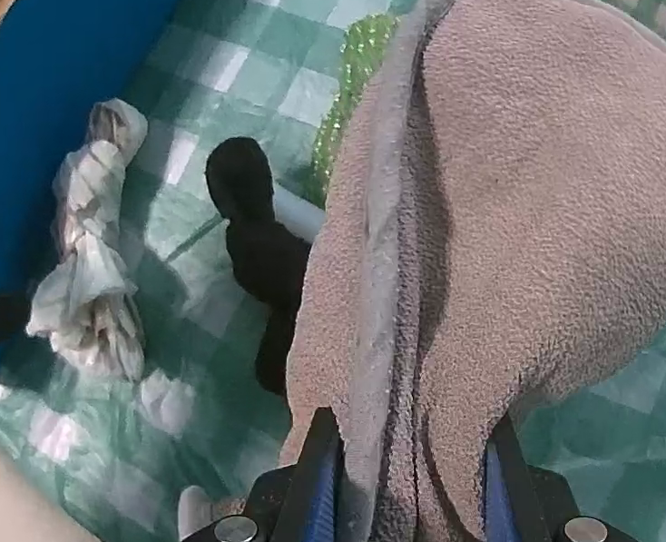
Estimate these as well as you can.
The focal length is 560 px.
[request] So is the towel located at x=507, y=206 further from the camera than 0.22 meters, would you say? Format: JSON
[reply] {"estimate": false}
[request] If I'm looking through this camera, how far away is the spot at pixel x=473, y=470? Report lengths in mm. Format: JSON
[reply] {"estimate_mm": 106}
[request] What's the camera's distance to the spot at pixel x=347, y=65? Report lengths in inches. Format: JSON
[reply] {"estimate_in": 10.8}
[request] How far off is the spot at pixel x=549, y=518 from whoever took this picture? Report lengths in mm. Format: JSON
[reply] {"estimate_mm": 76}
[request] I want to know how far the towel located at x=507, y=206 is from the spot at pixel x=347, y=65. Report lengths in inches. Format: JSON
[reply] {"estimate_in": 6.9}
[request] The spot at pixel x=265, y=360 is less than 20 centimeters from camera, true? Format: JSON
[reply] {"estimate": false}
